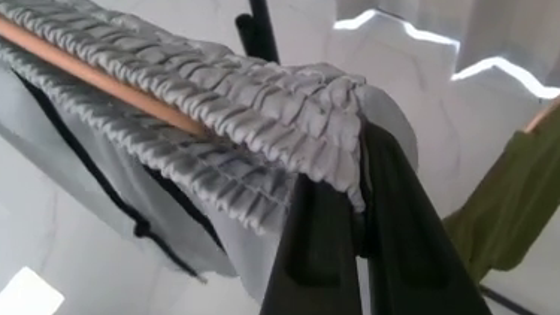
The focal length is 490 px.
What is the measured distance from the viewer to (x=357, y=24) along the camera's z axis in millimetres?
1583

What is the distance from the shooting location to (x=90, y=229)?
142.6 cm

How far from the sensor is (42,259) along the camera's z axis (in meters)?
1.42

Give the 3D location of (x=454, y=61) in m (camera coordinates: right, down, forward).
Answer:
(0.537, -0.294, 1.443)

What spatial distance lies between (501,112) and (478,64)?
0.17m

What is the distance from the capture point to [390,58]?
1.50 metres

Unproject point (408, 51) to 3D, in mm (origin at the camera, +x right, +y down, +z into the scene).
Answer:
(406, -335, 1494)

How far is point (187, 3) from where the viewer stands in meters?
1.76

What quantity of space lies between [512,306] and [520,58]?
69.2cm

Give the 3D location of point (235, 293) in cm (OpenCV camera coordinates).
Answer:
(-11.2, 34.6, 124.7)

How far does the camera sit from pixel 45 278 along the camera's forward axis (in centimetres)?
138.7

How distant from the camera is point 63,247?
4.656 ft

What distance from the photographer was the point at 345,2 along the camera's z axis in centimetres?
152.8

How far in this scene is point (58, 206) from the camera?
1483 millimetres

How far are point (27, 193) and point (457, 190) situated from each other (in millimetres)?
1275

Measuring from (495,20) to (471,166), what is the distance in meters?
0.40

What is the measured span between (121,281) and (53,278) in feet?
0.68
